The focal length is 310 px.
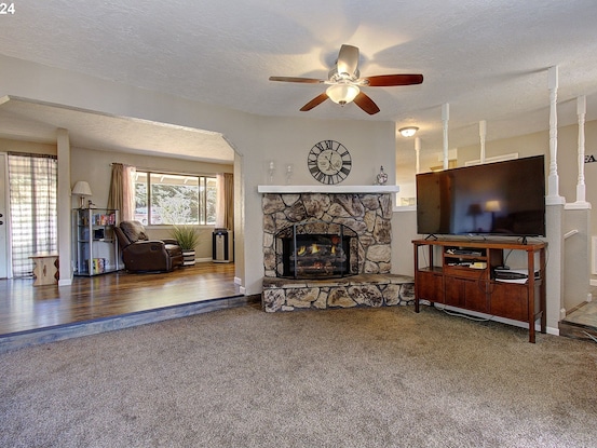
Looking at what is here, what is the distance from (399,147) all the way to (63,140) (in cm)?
611

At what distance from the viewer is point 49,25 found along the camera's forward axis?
7.97ft

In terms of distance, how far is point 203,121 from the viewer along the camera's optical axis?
157 inches

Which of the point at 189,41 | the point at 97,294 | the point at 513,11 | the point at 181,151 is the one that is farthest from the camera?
the point at 181,151

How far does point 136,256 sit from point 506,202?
244 inches

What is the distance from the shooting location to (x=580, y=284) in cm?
338

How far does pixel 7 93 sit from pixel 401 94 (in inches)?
154

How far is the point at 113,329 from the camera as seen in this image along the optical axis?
337 centimetres

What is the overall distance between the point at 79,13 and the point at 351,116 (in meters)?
3.20

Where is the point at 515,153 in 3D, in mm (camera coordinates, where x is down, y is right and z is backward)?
(-1291, 3999, -5553)

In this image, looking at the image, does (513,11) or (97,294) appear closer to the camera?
(513,11)

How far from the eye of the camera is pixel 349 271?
4.64 meters

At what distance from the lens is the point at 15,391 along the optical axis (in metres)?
2.22

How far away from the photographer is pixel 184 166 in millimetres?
7625

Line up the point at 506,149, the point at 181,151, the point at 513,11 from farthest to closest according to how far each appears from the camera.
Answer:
the point at 181,151 > the point at 506,149 > the point at 513,11

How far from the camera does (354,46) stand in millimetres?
2510

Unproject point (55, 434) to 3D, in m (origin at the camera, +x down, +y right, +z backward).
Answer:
(1.15, -1.32, -1.75)

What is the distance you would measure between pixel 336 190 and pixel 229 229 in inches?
162

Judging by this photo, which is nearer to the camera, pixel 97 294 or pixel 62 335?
pixel 62 335

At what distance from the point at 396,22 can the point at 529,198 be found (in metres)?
2.14

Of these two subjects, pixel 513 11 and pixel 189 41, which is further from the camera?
pixel 189 41

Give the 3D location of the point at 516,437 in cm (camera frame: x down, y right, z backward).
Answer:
(112, 114, -158)

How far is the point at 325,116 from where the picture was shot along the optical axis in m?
4.48
